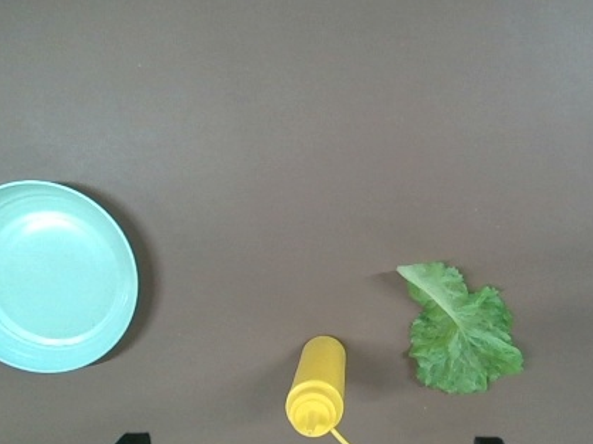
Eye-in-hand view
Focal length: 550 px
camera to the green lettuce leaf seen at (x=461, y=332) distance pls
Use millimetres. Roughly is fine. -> Close to 545 mm.
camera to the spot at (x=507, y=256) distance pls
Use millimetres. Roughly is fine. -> Close to 553 mm.
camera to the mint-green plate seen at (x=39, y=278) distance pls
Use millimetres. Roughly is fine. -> Close to 601 mm.
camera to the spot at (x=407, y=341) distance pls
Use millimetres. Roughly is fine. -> Close to 573 mm.
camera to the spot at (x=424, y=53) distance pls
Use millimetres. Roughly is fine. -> Close to 543 mm.
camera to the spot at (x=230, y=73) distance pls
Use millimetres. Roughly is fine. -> Close to 565 mm.
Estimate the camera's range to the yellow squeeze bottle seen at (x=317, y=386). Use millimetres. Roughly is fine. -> 447 mm from the camera.
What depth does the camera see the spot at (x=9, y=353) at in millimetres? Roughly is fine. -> It's 597 mm away.
